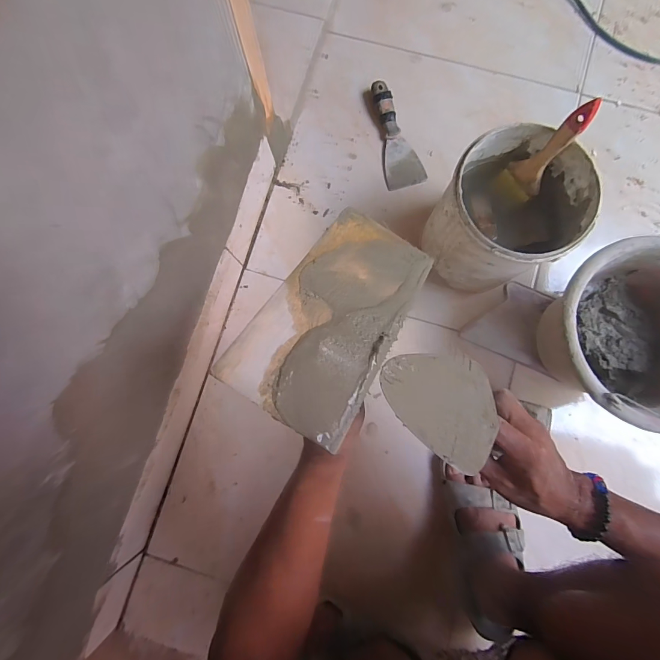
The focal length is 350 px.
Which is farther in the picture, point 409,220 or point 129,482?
point 409,220

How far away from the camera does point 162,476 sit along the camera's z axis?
1.809 ft

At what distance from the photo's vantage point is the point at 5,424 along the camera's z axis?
0.261 metres

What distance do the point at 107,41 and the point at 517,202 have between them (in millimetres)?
504

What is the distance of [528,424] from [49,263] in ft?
1.385

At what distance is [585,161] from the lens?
434 millimetres

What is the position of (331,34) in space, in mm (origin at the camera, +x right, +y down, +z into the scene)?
(3, -554, 656)

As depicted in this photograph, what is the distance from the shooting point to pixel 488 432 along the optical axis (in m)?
0.294

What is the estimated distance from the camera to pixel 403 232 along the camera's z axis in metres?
0.622

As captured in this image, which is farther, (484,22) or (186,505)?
(484,22)

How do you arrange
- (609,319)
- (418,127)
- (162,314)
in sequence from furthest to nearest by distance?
(418,127) > (609,319) > (162,314)

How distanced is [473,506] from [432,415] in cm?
36.3

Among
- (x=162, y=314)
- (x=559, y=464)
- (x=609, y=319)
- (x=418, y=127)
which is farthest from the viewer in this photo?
(x=418, y=127)

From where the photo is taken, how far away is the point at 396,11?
0.660 metres

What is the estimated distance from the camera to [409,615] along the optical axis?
1.781 ft

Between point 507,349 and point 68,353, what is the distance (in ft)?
1.981

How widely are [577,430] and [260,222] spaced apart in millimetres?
641

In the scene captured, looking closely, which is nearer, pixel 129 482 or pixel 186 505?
pixel 129 482

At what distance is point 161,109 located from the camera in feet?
1.011

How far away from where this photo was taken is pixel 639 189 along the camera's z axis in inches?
24.00

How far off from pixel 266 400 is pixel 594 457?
59.9cm

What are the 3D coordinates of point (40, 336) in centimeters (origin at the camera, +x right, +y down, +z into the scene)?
(-22.1, 0.5, 26.7)

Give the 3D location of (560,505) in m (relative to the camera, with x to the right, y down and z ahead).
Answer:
(0.211, 0.161, 0.320)
